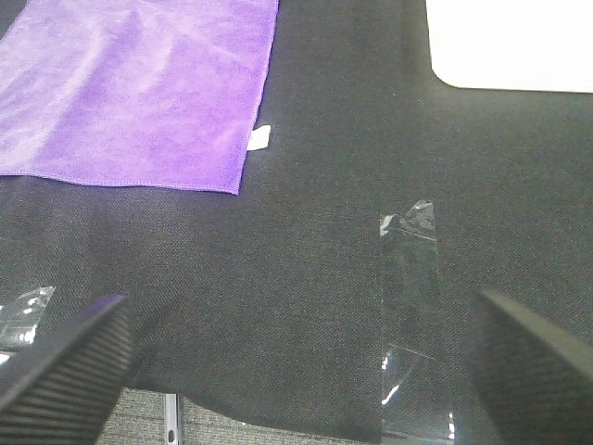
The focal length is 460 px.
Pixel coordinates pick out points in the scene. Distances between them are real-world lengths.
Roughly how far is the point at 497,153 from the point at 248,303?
255mm

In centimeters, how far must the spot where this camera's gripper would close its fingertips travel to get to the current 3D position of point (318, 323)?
22.0

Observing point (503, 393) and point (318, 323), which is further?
point (318, 323)

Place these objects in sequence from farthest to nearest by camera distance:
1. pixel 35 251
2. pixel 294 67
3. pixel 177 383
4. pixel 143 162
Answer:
pixel 294 67 > pixel 143 162 > pixel 35 251 > pixel 177 383

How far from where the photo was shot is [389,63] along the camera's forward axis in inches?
19.25

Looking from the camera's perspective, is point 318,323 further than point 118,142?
No

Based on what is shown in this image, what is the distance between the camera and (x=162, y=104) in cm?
46.8

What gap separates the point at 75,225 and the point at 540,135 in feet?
1.36

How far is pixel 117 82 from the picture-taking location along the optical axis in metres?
0.48

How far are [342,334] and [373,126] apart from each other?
20.4 cm

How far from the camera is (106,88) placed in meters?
0.48

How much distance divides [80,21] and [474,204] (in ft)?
1.52

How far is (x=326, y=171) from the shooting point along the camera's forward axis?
0.41 meters

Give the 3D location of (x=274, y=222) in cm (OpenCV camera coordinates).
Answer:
(-1.8, 1.3, 38.4)

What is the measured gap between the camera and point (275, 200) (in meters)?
0.40

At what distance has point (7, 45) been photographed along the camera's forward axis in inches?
20.43

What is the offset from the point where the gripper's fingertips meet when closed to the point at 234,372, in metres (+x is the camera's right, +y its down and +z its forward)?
(-0.042, 0.081, 0.196)

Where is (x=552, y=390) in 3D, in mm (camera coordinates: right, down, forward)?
(47, 34, 87)

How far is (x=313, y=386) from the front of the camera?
0.31 m

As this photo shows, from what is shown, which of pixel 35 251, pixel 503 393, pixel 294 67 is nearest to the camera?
pixel 503 393

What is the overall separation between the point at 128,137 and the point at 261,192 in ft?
0.48

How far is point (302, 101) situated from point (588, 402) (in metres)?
0.41

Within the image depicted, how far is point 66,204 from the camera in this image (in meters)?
0.40

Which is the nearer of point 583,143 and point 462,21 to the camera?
point 583,143

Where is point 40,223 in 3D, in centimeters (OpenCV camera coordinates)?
(-21.4, 1.4, 39.0)

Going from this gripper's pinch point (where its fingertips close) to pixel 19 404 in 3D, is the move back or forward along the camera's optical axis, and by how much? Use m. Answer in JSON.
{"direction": "back", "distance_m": 0.046}

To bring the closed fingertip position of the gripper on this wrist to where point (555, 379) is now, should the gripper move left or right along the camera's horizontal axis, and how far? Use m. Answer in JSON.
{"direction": "right", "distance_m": 0.047}
